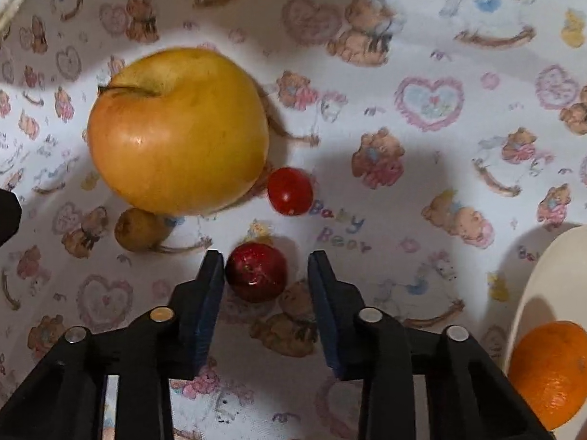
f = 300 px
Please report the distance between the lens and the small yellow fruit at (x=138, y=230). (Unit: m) 0.137 m from the camera.
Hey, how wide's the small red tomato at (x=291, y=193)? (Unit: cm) Somewhere near 2.3 cm.
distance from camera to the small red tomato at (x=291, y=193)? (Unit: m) About 0.148 m from the camera.
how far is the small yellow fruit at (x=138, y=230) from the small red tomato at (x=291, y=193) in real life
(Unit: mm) 79 mm
